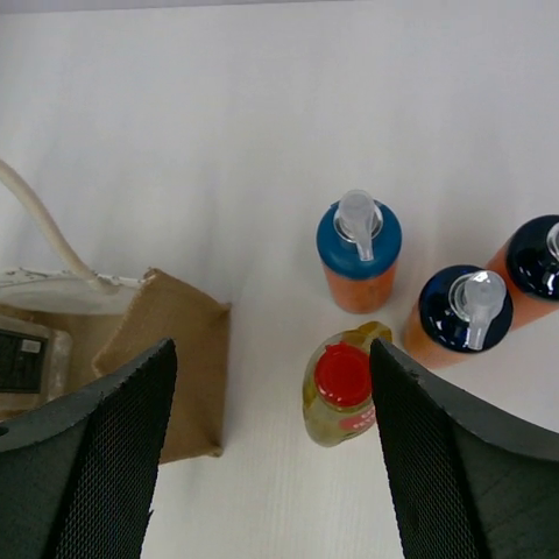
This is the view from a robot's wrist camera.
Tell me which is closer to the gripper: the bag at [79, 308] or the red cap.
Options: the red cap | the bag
the red cap
